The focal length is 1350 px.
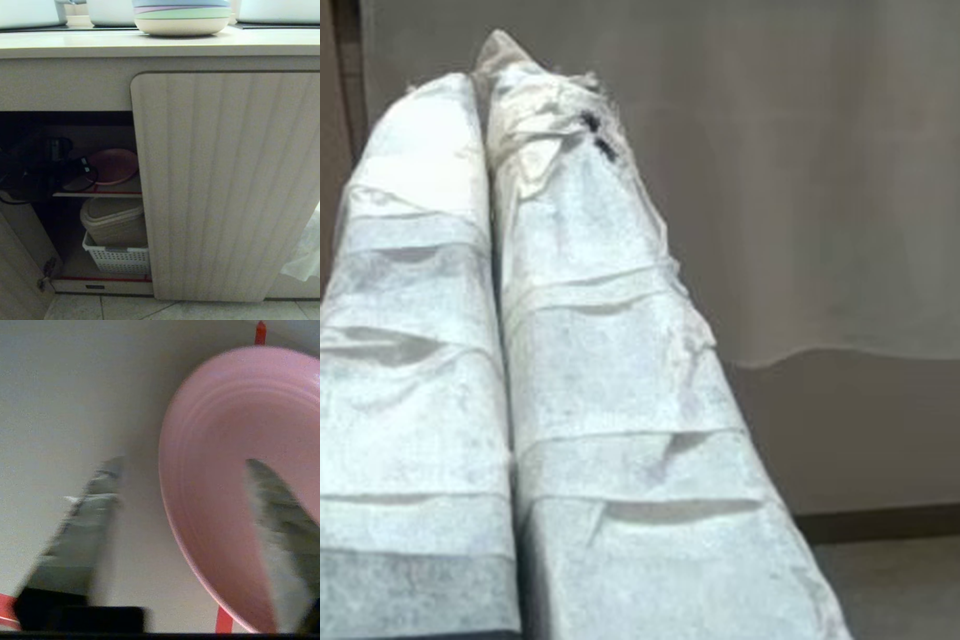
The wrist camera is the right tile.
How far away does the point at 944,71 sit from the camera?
0.53 metres

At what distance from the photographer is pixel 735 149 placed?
1.770 feet

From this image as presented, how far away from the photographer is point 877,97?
1.737ft

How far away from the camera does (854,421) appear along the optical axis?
0.72 meters

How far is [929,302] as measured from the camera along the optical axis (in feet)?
2.05

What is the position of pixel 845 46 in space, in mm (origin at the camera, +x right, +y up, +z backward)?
(74, 101, -510)

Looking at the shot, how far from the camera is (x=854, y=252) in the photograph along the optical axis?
23.31 inches

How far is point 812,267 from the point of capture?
0.59m

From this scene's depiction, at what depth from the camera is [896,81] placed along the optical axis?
1.723 ft

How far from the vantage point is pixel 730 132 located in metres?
0.53
